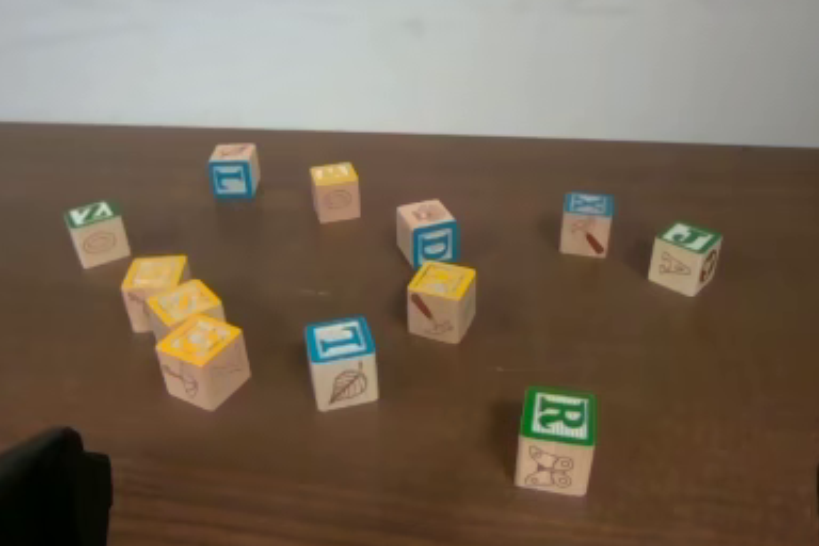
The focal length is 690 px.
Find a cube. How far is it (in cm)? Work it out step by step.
Position in the image: (555, 455)
Opposite edges: (551, 490), (563, 391)
Size in the image = √((563 − 551)² + (490 − 391)²) = 100 px
Real size ≈ 4.1 cm
Depth = focal length × real size / size in the image = 690 × 4.1 / 100 = 28.3 cm
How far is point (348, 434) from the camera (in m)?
0.323
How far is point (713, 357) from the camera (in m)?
0.367
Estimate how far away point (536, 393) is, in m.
0.299
